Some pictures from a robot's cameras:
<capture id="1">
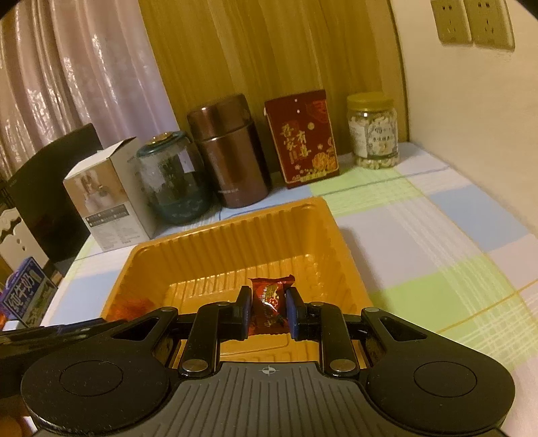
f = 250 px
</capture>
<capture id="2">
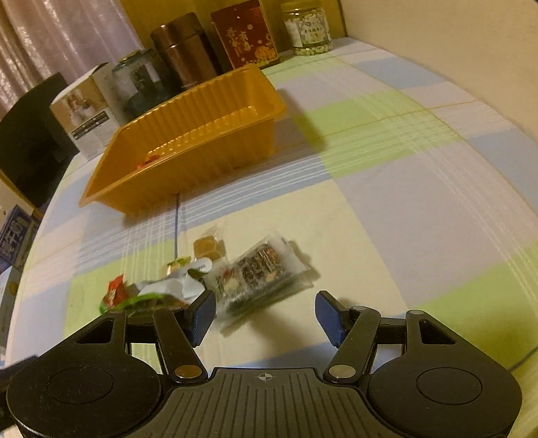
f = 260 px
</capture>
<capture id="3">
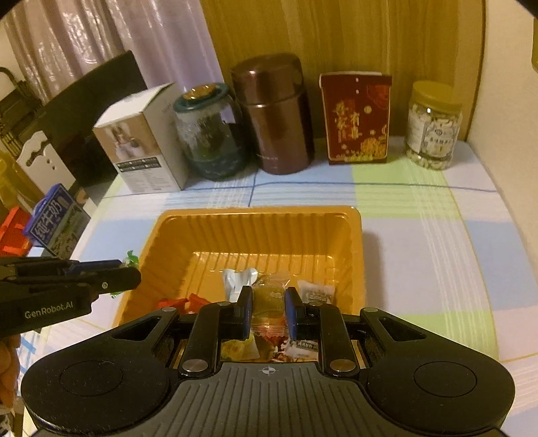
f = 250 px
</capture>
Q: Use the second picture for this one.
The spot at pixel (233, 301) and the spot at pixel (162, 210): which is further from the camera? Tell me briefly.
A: I'd go with the spot at pixel (162, 210).
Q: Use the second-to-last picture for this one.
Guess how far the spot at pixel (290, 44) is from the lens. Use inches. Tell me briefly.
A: 22.5 inches, roughly.
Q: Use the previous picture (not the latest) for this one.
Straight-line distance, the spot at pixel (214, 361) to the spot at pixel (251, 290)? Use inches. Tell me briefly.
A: It comes to 2.5 inches.
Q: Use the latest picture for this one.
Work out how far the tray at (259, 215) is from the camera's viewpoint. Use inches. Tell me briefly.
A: 11.9 inches from the camera.
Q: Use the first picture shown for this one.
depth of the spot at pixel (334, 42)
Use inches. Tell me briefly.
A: I'd say 15.1 inches.
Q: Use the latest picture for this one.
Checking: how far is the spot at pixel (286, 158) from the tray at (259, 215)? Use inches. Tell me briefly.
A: Looks like 6.0 inches.
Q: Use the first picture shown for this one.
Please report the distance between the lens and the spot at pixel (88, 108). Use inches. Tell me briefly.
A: Roughly 40.9 inches from the viewpoint.
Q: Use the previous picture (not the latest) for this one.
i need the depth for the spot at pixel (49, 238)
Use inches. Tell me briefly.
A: Depth: 14.4 inches.
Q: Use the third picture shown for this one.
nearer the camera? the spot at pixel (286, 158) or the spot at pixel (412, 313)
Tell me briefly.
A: I'd say the spot at pixel (412, 313).
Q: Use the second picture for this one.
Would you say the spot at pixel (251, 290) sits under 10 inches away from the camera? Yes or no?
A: Yes.
